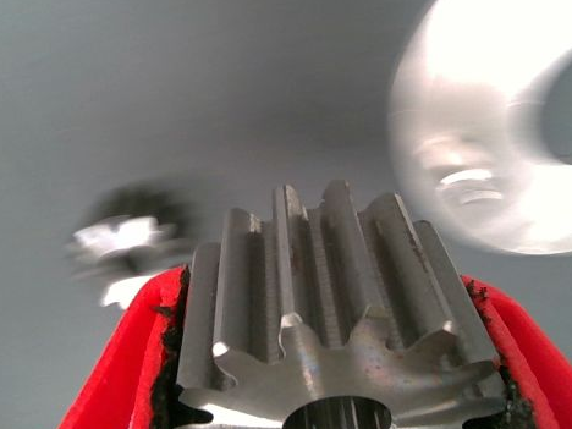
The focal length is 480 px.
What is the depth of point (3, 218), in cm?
19.6
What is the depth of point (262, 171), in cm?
18.9
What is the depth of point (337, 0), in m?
0.158
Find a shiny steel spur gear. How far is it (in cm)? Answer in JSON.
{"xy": [335, 341], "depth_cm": 6.6}
